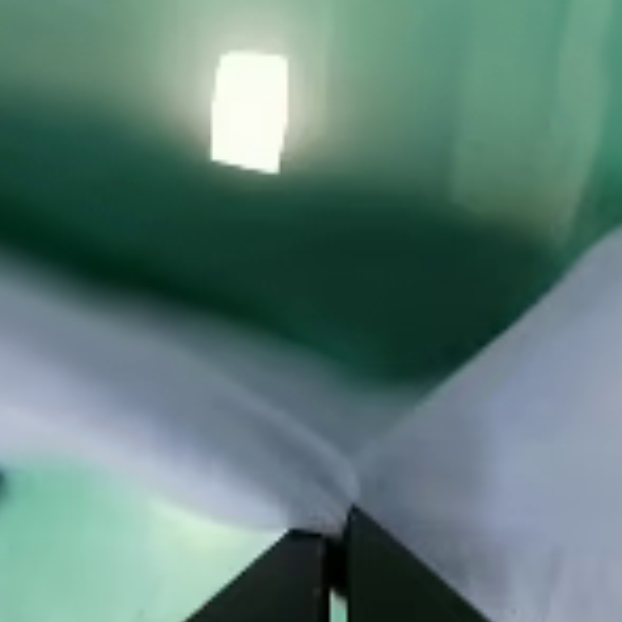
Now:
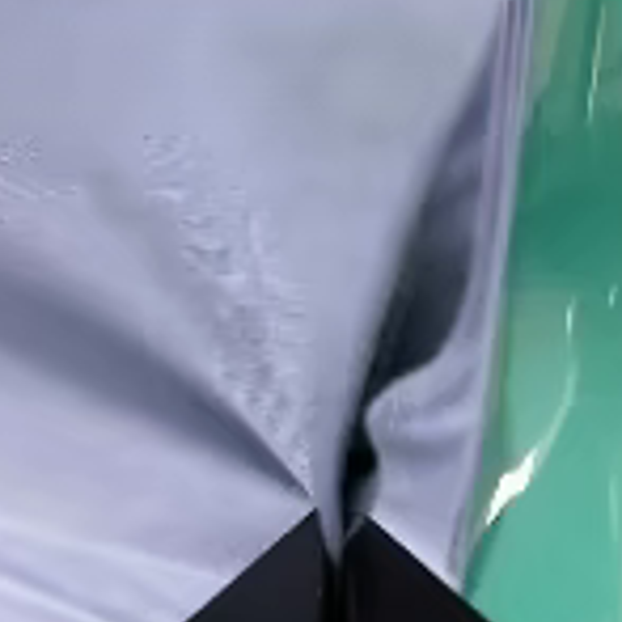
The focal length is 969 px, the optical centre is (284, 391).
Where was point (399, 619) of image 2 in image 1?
on the gripper
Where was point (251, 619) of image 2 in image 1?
on the gripper
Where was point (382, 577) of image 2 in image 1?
on the gripper
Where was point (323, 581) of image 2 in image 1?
on the gripper
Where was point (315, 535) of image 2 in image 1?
on the gripper
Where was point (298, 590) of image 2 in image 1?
on the gripper
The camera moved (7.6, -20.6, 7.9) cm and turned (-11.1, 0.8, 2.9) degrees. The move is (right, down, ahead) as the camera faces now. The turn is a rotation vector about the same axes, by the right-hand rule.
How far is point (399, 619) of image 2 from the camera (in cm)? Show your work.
Match in image 1: it moves with the camera, so can't triangulate
Depth by eye ≈ 12.1 cm
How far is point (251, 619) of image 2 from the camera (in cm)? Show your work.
Match in image 1: it moves with the camera, so can't triangulate
Depth by eye ≈ 12.1 cm
